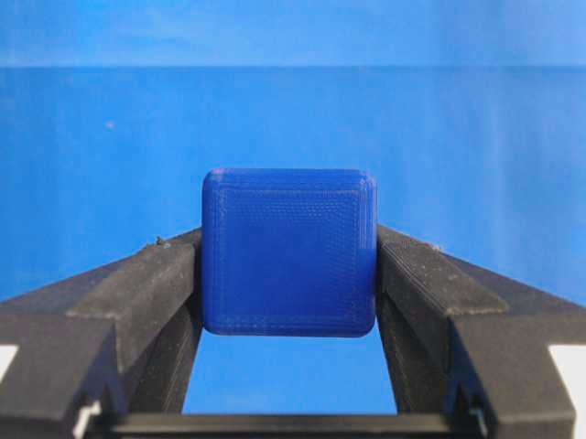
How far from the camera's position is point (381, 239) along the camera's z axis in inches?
5.65

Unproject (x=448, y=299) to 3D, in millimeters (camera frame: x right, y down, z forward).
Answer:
(28, 14, 100)

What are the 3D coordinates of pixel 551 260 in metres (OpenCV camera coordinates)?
(0.176, 0.029, 0.381)

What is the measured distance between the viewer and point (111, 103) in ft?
1.24

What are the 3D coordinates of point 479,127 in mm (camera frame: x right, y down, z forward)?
(127, -57, 378)

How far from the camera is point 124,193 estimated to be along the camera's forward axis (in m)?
0.38

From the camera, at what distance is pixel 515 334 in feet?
0.29

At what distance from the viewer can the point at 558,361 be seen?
88 mm

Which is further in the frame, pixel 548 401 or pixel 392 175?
pixel 392 175

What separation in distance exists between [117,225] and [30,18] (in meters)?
0.15

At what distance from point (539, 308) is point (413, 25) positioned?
1.037ft

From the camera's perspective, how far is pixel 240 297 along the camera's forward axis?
0.14 meters

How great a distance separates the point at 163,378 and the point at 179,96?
0.907ft

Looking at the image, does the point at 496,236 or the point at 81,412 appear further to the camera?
the point at 496,236

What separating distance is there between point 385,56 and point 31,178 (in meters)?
0.24

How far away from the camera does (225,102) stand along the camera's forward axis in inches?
14.86

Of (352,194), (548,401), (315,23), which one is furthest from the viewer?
(315,23)

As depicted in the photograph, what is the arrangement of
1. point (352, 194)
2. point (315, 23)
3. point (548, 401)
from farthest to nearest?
point (315, 23) > point (352, 194) > point (548, 401)

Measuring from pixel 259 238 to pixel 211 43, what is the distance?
0.27m

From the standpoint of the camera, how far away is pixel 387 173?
379mm

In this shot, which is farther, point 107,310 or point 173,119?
point 173,119

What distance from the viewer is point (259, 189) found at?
0.14 metres
